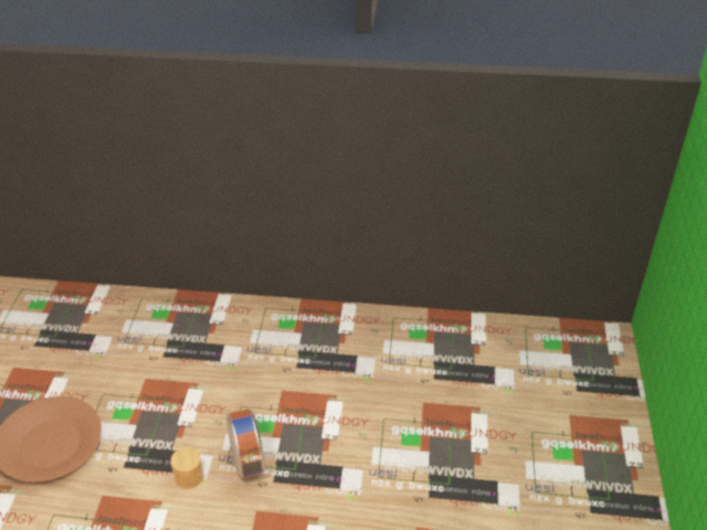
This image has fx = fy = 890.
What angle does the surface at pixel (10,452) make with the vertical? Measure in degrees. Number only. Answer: 64
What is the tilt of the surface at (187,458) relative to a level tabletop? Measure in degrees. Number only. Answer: 0
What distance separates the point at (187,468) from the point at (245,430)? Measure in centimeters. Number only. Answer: 9
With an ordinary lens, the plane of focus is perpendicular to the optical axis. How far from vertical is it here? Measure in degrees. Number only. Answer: 41
